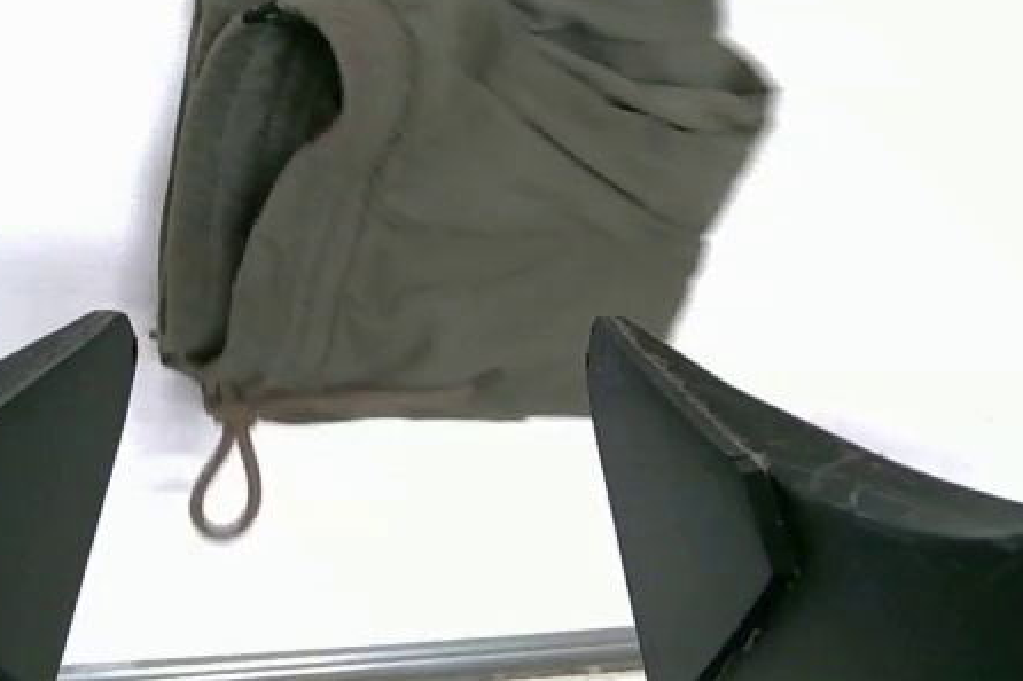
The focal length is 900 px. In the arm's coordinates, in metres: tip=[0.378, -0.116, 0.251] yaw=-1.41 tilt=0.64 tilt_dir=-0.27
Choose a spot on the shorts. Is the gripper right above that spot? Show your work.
Shorts: pixel (453, 168)
Going straight down, the gripper lands at: (208, 107)
Gap right in the picture: about 0.104 m
Gap up in the picture: about -0.032 m
Picture right, in the arm's axes = (cos(yaw), sin(yaw)) = (cos(-1.41), sin(-1.41)) = (0.160, -0.987)
Picture up, in the arm's axes = (-sin(yaw), cos(yaw)) = (0.987, 0.160)
Move = gap right * picture right + gap up * picture up = 0.104 * (0.160, -0.987) + (-0.032) * (0.987, 0.160) = (-0.015, -0.108) m
Target = tip + move = (0.378, -0.116) + (-0.015, -0.108) = (0.363, -0.224) m
Distance to move = sqrt((-0.015)^2 + (-0.108)^2) = 0.109 m
Lined up (within 0.02 m)? 0.109 >= 0.02, so no
